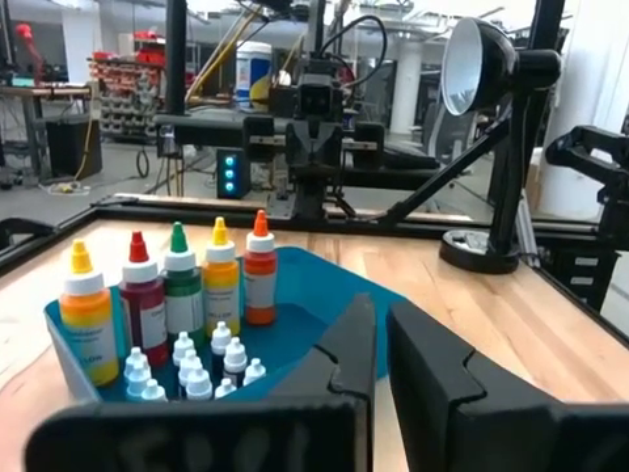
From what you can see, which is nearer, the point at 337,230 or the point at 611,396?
the point at 611,396

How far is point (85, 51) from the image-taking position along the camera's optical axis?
445.1cm

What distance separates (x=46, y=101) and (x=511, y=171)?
4.479m

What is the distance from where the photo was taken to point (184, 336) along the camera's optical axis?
0.352 m

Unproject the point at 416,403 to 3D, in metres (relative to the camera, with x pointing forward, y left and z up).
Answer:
(0.076, -0.019, -0.031)

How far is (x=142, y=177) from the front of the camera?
12.434ft

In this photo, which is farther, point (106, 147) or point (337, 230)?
point (106, 147)

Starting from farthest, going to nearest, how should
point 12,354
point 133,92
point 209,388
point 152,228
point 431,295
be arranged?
point 133,92, point 152,228, point 431,295, point 12,354, point 209,388

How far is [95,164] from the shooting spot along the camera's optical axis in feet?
12.876

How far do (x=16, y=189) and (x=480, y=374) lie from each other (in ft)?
12.953

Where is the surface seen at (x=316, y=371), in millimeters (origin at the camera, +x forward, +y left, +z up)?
(66, 0, -21)

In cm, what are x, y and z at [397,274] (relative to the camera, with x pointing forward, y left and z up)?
(62.7, -12.5, -5.8)

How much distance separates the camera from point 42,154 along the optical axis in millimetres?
3736

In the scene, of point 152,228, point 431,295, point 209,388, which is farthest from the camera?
point 152,228

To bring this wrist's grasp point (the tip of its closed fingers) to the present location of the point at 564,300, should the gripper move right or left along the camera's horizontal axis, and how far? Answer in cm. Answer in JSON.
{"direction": "right", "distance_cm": 33.9}

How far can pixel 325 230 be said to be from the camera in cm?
78.2

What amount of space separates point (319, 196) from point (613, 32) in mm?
3725

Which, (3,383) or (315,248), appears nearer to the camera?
(3,383)

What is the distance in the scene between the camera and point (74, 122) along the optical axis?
12.201 ft

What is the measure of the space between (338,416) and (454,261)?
2.227 feet

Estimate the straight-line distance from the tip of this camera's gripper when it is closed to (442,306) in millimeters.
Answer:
463

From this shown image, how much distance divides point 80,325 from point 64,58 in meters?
5.106

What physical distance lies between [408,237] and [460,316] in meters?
0.290

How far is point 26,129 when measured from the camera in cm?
366.8

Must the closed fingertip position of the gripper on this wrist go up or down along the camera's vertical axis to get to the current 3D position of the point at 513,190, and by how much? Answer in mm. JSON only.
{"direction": "up", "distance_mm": 92}

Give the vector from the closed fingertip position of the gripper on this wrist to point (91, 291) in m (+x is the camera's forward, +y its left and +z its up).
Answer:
(0.224, 0.187, -0.022)

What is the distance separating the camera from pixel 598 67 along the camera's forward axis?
3.321 meters
